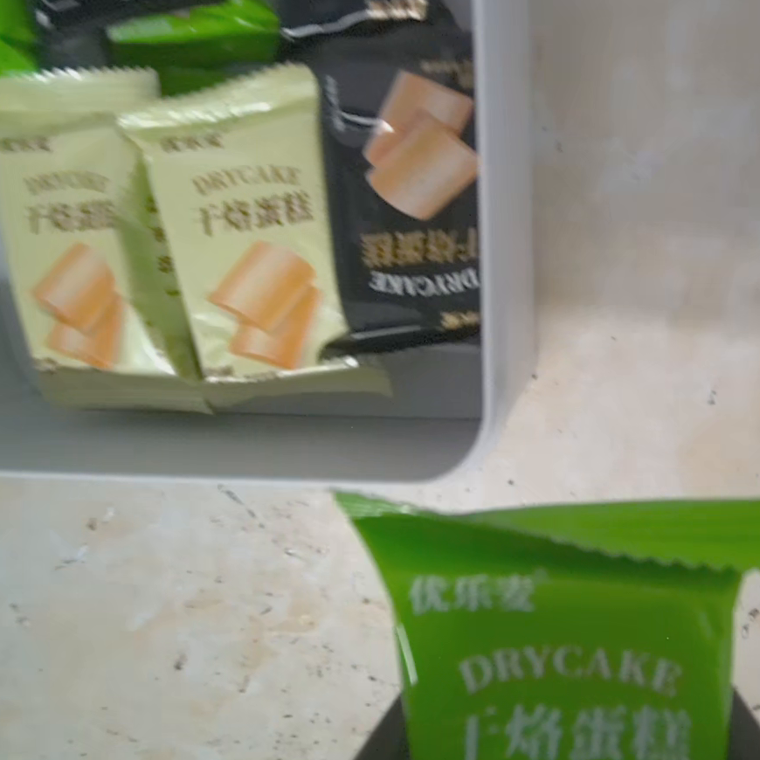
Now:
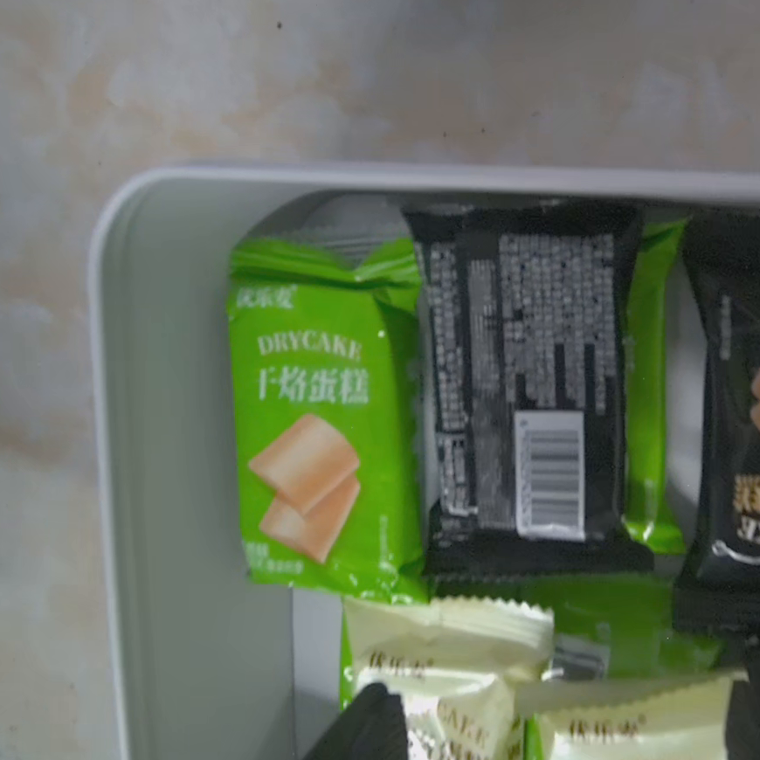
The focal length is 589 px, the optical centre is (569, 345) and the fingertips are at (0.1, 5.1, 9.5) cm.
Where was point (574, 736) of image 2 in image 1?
[169, 152]
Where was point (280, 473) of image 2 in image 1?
out of view
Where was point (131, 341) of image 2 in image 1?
out of view
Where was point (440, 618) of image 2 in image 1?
[54, 94]
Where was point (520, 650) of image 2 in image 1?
[128, 106]
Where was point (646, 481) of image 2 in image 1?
out of view
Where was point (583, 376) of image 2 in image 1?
out of view
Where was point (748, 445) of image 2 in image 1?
out of view
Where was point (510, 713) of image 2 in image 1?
[130, 164]
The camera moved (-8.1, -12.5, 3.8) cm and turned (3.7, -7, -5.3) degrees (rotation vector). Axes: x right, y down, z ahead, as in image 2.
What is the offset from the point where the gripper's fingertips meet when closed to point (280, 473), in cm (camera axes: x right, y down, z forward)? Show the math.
In image 1: out of view, so can't triangulate
Depth by eye ≈ 13.8 cm
Right of the camera ≈ -6.8 cm
Down from the camera ≈ 2.8 cm
From the fingertips = (right, down, depth) - fingertips = (-6.8, 2.8, 13.8) - (0.1, 5.1, 9.5) = (-6.9, -2.3, 4.3) cm
Between the fingers? no
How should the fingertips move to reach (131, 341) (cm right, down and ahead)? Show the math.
In image 1: out of view, so can't triangulate
Depth by eye ≈ 11.6 cm
Right of the camera = (x - centre x) * depth / focal length = (131 - 569) * 11.6 / 589 = -8.6 cm
Down from the camera = (y - centre y) * depth / focal length = (341 - 345) * 11.6 / 589 = -0.1 cm
From the fingertips = (right, down, depth) - fingertips = (-8.6, -0.1, 11.6) - (0.1, 5.1, 9.5) = (-8.7, -5.2, 2.1) cm
Between the fingers? no
